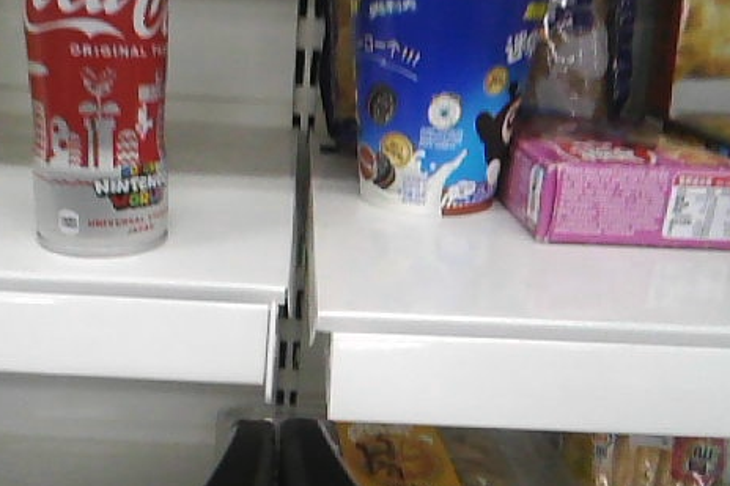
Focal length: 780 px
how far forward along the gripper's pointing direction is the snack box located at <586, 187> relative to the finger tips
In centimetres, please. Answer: I'd say 21.0 centimeters.
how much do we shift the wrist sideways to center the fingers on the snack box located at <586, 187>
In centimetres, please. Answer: Probably 12.7 centimeters to the right.
